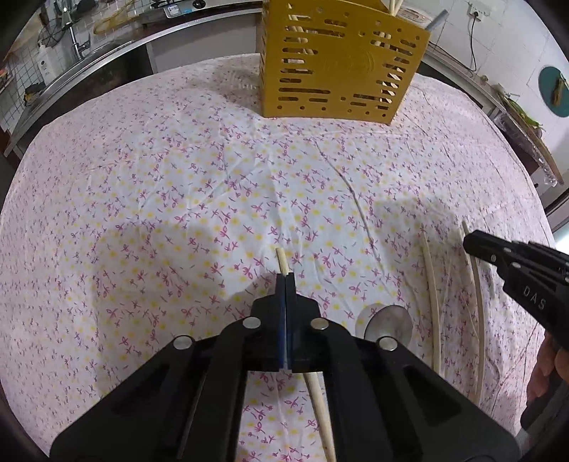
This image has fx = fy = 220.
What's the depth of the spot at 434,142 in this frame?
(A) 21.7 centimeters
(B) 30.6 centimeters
A

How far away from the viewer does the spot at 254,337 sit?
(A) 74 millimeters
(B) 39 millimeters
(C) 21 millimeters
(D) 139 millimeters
A

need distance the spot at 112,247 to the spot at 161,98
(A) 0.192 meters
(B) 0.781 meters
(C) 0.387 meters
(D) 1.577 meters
A

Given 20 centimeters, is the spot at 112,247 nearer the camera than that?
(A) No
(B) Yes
B

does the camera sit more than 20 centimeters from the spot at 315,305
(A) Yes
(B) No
B

